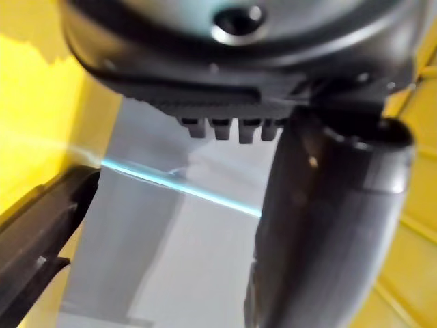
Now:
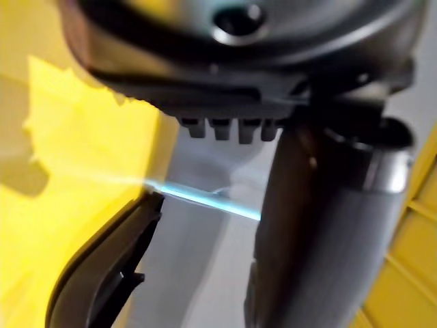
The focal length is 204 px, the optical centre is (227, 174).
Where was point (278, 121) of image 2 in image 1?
on the gripper
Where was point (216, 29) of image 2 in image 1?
moved
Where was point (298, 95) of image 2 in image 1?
on the gripper
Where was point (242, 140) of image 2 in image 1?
on the gripper
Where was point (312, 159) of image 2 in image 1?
on the gripper
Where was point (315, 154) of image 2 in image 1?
on the gripper
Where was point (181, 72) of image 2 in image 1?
on the gripper
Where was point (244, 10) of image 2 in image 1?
on the gripper
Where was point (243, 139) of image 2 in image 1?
on the gripper
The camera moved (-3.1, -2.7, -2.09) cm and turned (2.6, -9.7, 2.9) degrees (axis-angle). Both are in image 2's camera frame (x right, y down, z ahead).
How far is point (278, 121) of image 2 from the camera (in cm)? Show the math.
In image 1: it moves with the camera, so can't triangulate
Depth ≈ 7.5 cm
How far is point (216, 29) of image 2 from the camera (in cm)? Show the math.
In image 1: it moved, so can't triangulate
Depth ≈ 4.4 cm
